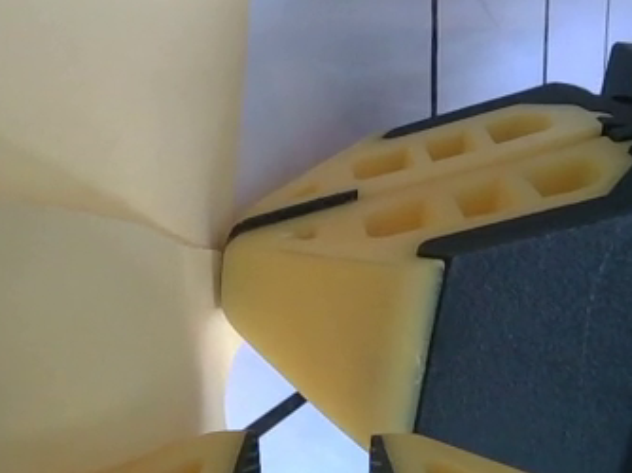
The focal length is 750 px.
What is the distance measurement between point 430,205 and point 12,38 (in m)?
0.061

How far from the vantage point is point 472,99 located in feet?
0.713

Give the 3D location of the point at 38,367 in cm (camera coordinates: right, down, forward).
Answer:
(-3.7, 1.7, 9.9)

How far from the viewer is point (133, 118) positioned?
10.7cm

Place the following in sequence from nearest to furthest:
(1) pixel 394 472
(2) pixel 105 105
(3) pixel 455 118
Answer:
(1) pixel 394 472
(2) pixel 105 105
(3) pixel 455 118

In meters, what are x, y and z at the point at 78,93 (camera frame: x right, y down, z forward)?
(-0.032, -0.019, 0.099)

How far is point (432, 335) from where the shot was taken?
0.100 meters

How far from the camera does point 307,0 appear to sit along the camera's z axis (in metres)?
0.141

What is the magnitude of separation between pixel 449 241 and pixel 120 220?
1.84 inches

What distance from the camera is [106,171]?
105 mm

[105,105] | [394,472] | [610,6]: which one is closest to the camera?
[394,472]

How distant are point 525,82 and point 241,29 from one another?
157 mm

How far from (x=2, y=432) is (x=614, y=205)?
0.272ft

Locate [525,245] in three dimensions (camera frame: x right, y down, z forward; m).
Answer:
(0.026, 0.001, 0.094)

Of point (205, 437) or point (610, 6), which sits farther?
point (610, 6)

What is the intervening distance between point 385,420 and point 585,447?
0.096 feet

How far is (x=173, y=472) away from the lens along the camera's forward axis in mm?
81

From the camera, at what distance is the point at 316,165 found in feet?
0.451

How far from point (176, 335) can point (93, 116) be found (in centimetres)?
3.9

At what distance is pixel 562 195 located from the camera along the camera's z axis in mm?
102

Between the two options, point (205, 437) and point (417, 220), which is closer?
point (205, 437)

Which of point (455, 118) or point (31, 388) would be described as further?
point (455, 118)

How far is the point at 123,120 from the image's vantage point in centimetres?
10.6
